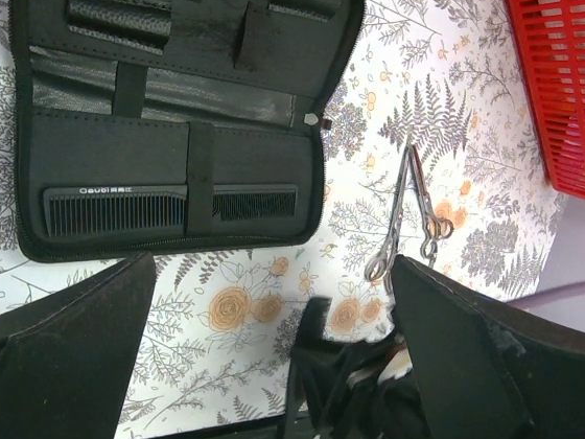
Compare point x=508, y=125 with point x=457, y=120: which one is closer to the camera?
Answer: point x=457, y=120
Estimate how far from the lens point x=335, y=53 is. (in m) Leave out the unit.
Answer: 0.310
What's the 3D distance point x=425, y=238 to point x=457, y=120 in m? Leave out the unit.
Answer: 0.140
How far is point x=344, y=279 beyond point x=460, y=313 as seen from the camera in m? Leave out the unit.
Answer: 0.324
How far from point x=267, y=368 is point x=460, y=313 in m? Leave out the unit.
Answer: 0.320
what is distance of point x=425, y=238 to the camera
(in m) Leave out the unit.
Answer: 0.492
